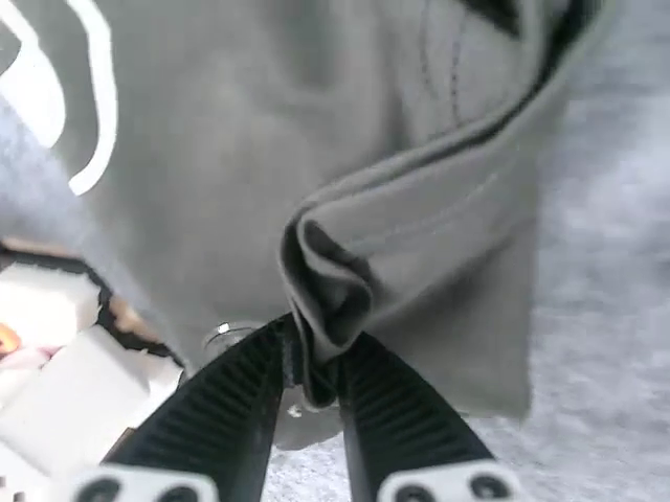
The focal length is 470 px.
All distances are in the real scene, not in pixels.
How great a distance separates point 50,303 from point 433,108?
18.9cm

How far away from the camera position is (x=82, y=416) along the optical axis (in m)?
0.179

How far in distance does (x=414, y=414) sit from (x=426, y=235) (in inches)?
1.76

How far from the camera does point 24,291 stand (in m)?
0.210

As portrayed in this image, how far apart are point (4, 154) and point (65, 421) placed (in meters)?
0.106

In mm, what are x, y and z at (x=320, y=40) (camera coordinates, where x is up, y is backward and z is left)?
(48, -107, 6)

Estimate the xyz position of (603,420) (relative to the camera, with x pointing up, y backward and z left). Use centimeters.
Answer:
(-5.8, -16.2, -8.8)

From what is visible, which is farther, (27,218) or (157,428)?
(27,218)

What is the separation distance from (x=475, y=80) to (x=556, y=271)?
2.48 inches

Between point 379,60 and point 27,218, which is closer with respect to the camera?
point 379,60

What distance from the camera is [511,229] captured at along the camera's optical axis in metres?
0.121

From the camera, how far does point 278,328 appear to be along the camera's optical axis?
0.122 metres

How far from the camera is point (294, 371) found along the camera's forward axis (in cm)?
12.0

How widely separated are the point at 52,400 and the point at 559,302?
178 mm

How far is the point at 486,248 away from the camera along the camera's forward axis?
0.402 ft

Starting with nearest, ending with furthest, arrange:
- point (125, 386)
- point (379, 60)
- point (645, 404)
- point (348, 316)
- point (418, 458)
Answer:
point (418, 458), point (379, 60), point (348, 316), point (645, 404), point (125, 386)

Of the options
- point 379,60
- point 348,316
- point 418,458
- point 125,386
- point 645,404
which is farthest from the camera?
point 125,386

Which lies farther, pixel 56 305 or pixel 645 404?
pixel 56 305

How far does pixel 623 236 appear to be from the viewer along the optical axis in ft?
0.403

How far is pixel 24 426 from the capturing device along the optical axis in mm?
164

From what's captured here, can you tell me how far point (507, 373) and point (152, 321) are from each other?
149 mm

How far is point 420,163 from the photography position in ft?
0.367

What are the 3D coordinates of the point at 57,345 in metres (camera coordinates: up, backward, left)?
(-0.045, -0.225, 0.137)
